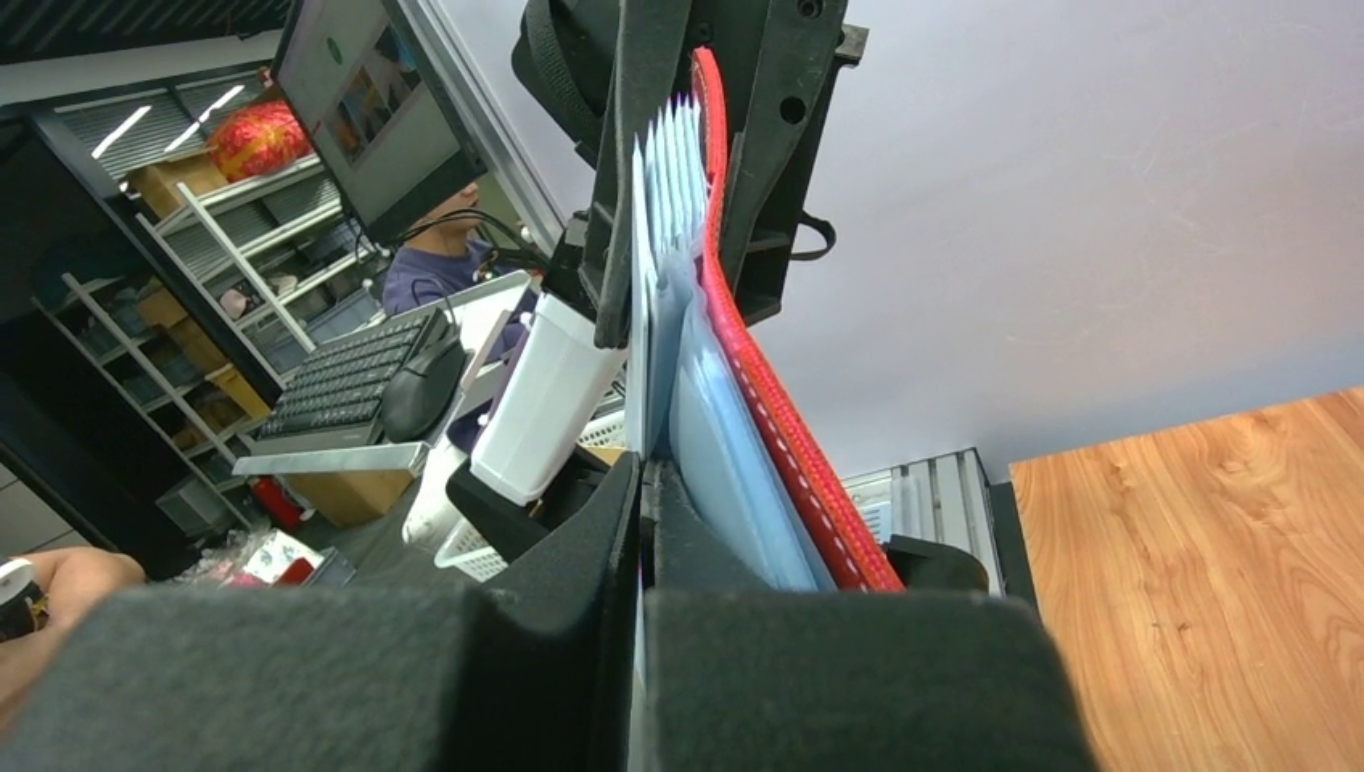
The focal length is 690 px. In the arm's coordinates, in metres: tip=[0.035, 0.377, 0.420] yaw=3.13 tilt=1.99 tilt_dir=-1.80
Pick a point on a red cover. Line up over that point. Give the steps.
Red cover: at (850, 550)
Where the gripper would land: below the picture
Gap right in the picture ≈ 0.034 m
Gap up in the picture ≈ -0.041 m (as if seen from straight overhead; perspective puts the point's pixel above the landing spot)
Picture right, in the arm's axes = (cos(yaw), sin(yaw)) = (cos(3.13), sin(3.13)) = (-1.000, 0.012)
Picture up, in the arm's axes = (-sin(yaw), cos(yaw)) = (-0.012, -1.000)
Move = gap right * picture right + gap up * picture up = 0.034 * (-1.000, 0.012) + (-0.041) * (-0.012, -1.000) = (-0.034, 0.041) m
Target = tip + move = (0.035, 0.377) + (-0.034, 0.041) = (0.001, 0.418) m
Length of the move = sqrt((-0.034)^2 + 0.041^2) = 0.053 m
Already lined up (within 0.02 m)? 0.053 >= 0.02, so no
